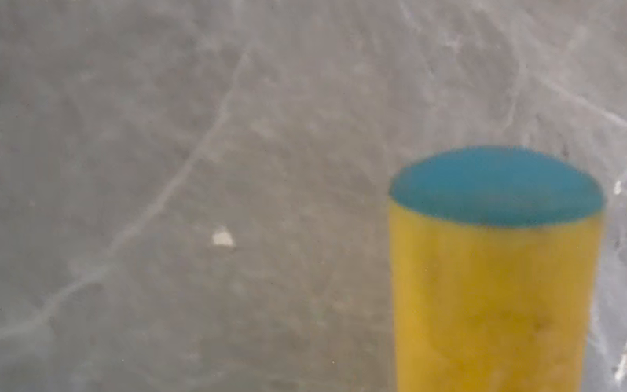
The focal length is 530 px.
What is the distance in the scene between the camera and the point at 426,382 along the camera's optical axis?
0.188 feet

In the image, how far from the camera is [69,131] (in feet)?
0.382

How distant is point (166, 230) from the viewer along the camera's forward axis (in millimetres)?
115

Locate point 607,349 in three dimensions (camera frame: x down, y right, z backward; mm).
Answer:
(35, 72, -114)

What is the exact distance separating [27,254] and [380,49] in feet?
0.252

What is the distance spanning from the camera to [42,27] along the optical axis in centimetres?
11.7

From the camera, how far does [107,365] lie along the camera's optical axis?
114 millimetres

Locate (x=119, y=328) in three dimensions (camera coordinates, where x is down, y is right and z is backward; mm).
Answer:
(25, -35, -114)

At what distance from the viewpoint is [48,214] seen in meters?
0.116

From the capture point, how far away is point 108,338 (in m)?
0.114

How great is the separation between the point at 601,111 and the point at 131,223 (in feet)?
0.346

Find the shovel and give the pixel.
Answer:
[492,335]

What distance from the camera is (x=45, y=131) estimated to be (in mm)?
116

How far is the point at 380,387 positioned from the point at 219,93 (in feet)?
0.217
